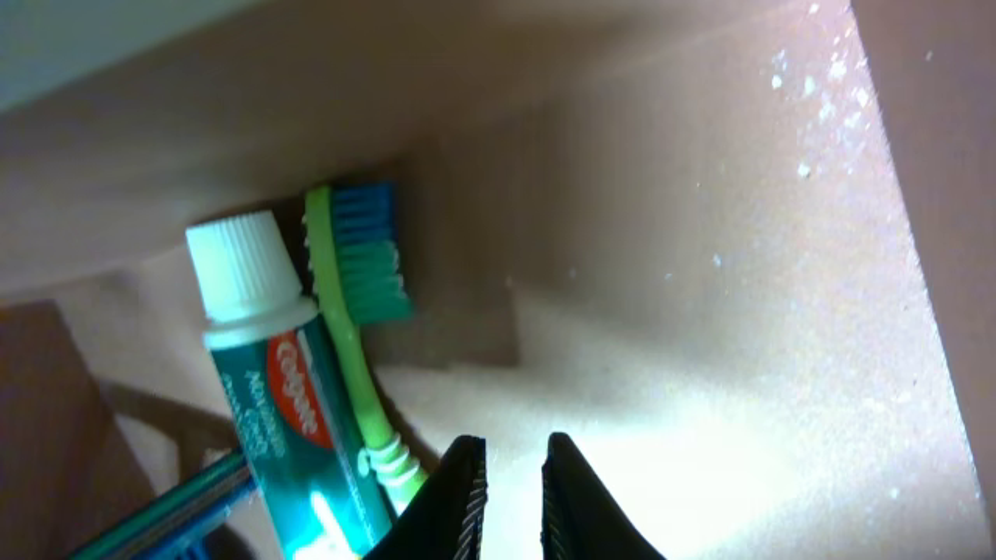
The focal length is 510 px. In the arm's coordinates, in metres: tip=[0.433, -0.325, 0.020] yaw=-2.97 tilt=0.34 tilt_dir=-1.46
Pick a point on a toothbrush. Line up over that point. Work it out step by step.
Toothbrush: pixel (361, 294)
Going straight down, the gripper lands at: (495, 411)
Gap right in the picture ≈ -0.029 m
Gap up in the picture ≈ 0.028 m
Picture right, in the arm's axes = (cos(yaw), sin(yaw)) = (cos(-2.97), sin(-2.97)) = (-0.985, -0.171)
Picture up, in the arm's axes = (-sin(yaw), cos(yaw)) = (0.171, -0.985)
Move = gap right × picture right + gap up × picture up = -0.029 × (-0.985, -0.171) + 0.028 × (0.171, -0.985) = (0.033, -0.023) m
Target = tip + move = (0.433, -0.325) + (0.033, -0.023) = (0.466, -0.348) m
Length of the move = √(0.033² + (-0.023)²) = 0.040 m
Already lined up (within 0.02 m)? 0.040 ≥ 0.02, so no
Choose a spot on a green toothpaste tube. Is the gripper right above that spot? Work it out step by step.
Green toothpaste tube: pixel (268, 343)
Going straight down, the gripper lands at: (495, 411)
Gap right in the picture ≈ -0.043 m
Gap up in the picture ≈ 0.021 m
Picture right, in the arm's axes = (cos(yaw), sin(yaw)) = (cos(-2.97), sin(-2.97)) = (-0.985, -0.171)
Picture up, in the arm's axes = (-sin(yaw), cos(yaw)) = (0.171, -0.985)
Move = gap right × picture right + gap up × picture up = -0.043 × (-0.985, -0.171) + 0.021 × (0.171, -0.985) = (0.046, -0.013) m
Target = tip + move = (0.433, -0.325) + (0.046, -0.013) = (0.479, -0.338) m
Length of the move = √(0.046² + (-0.013)²) = 0.048 m
Lined up (within 0.02 m)? 0.048 ≥ 0.02, so no
